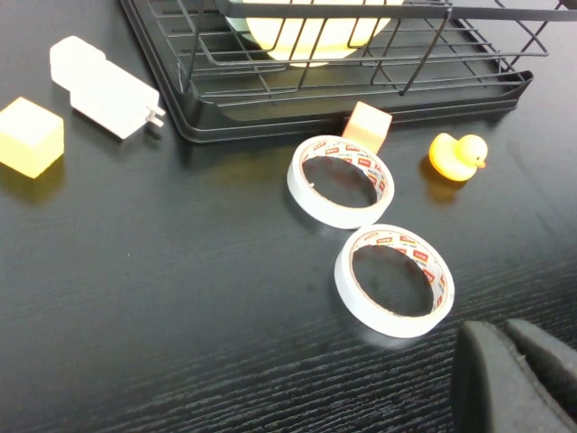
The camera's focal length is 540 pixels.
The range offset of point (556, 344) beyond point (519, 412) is 2 centimetres.
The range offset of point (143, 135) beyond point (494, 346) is 37 centimetres.
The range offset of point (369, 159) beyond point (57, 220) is 11 centimetres.
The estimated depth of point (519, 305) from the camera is 46 centimetres.
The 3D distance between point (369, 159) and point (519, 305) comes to 18 centimetres.
